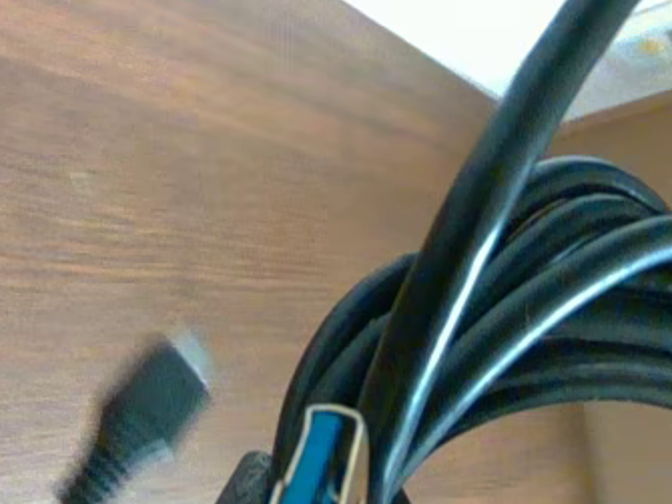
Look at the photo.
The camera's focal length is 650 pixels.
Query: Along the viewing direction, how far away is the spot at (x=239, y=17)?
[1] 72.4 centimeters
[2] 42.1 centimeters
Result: [2]
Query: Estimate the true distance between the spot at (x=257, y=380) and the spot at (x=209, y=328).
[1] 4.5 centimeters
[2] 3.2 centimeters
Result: [1]
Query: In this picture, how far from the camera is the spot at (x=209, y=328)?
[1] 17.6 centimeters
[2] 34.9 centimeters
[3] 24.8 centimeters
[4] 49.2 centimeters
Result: [2]
